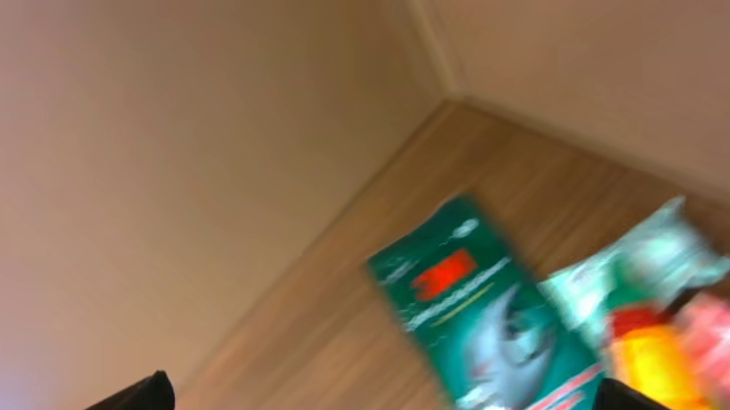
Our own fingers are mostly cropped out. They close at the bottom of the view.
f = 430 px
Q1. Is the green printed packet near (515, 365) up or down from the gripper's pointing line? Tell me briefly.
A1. Go down.

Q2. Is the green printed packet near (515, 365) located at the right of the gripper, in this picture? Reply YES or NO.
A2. YES

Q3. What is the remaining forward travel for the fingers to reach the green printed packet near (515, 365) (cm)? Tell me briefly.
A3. 22.7 cm more.

